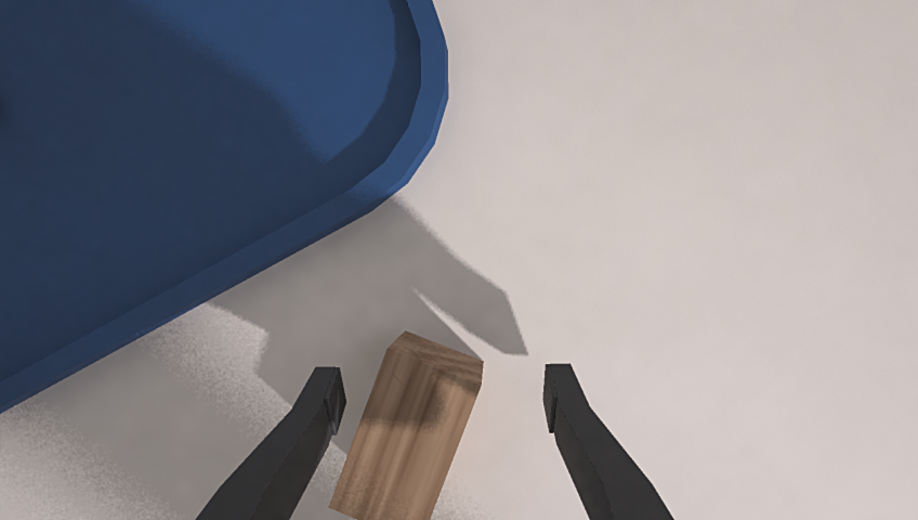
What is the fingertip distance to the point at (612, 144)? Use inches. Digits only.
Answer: 3.9
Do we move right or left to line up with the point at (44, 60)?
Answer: left
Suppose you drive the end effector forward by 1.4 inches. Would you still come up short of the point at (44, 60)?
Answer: yes
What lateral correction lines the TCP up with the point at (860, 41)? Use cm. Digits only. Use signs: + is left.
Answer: -13.5
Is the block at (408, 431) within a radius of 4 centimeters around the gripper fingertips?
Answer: yes
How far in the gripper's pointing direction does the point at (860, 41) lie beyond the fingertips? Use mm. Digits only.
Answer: 56
